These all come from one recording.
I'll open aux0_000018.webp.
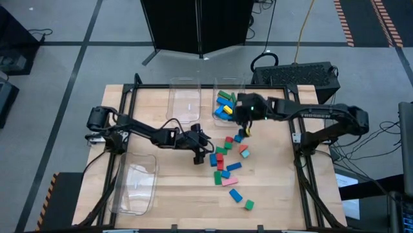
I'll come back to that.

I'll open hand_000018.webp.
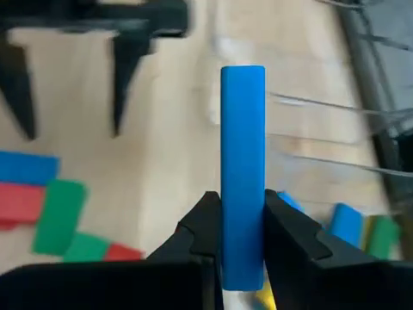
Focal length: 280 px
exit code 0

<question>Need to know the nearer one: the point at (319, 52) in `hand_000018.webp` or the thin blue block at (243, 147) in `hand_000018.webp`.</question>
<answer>thin blue block at (243, 147) in `hand_000018.webp`</answer>
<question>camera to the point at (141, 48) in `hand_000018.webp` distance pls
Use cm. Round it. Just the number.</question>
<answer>20</answer>
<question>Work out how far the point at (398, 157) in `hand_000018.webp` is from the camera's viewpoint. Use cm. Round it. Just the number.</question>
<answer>37</answer>
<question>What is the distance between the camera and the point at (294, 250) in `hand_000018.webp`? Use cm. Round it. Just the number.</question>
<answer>7</answer>
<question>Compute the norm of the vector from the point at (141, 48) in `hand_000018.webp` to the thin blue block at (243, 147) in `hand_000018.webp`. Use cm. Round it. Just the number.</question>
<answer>14</answer>
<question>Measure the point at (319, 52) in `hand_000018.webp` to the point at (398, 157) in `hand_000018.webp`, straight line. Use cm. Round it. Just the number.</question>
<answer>20</answer>
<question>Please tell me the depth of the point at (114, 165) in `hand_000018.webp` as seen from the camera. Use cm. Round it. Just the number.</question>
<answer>29</answer>
